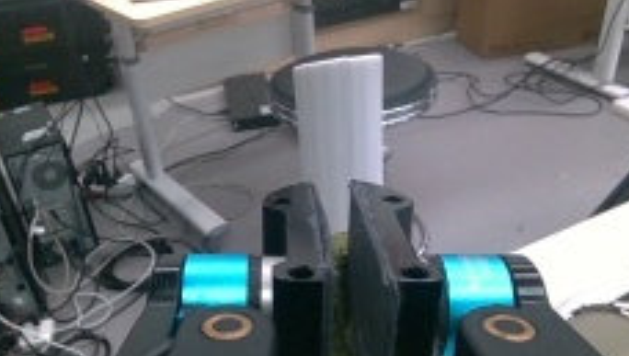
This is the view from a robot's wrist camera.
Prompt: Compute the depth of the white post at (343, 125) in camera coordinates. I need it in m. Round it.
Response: 0.14

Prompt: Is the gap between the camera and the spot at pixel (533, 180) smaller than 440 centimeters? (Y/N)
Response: Y

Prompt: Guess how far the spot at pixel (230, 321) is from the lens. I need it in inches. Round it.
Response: 3

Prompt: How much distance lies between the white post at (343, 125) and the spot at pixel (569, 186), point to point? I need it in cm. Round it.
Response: 185

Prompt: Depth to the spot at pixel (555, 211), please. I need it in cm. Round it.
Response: 173

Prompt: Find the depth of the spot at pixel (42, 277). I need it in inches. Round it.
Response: 57

